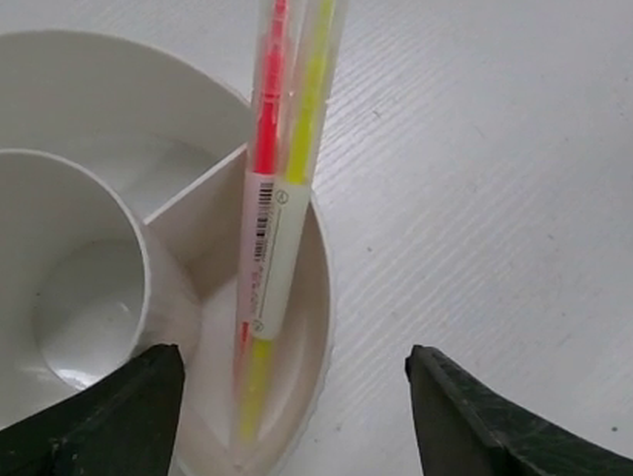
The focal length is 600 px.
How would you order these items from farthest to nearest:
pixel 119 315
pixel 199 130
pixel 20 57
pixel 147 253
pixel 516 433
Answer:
pixel 119 315
pixel 199 130
pixel 20 57
pixel 147 253
pixel 516 433

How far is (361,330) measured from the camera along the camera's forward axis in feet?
0.820

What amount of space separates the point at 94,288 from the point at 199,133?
0.069m

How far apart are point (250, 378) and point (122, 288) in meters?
0.067

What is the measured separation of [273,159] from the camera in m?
0.155

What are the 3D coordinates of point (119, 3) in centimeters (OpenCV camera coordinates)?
(-8.6, -10.1, 27.0)

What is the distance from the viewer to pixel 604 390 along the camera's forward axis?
0.252m

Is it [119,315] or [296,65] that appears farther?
[119,315]

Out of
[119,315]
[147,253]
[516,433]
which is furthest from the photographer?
[119,315]

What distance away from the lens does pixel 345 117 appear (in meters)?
0.268

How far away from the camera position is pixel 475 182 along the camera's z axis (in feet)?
0.874

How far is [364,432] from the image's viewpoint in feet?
0.793

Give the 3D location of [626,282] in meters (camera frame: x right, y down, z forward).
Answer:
(0.136, 0.020, 0.262)

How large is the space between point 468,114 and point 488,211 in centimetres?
4.4

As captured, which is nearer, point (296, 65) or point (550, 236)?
point (296, 65)

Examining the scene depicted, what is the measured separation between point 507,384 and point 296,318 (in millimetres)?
120

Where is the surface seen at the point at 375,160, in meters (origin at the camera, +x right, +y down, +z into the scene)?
(0.025, -0.033, 0.265)

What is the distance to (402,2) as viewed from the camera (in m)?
0.281

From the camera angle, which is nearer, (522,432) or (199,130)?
(522,432)

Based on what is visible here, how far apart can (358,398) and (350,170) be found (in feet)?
0.317

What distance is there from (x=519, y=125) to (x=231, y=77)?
129mm

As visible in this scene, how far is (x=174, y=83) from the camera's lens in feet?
0.580

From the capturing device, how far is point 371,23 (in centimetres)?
27.7
